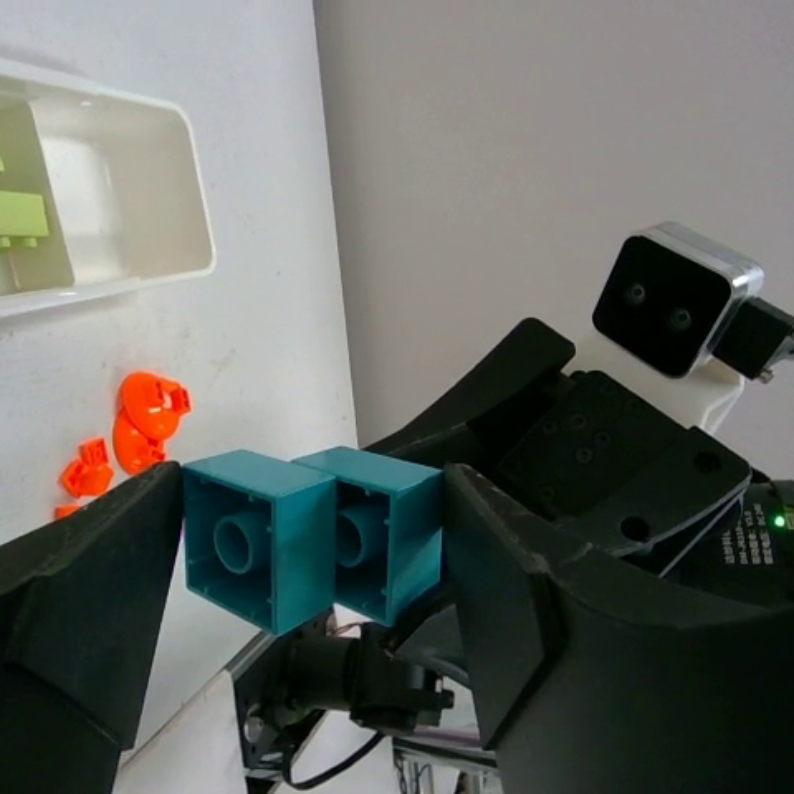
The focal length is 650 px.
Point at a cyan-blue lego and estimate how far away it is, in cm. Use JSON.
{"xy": [333, 525], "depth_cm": 14.2}
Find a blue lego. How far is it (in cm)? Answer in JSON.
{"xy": [260, 513], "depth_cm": 13.7}
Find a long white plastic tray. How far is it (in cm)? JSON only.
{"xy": [108, 156], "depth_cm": 39.3}
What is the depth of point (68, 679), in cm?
8.6
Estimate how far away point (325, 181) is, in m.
0.76
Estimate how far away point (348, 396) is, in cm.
79.0
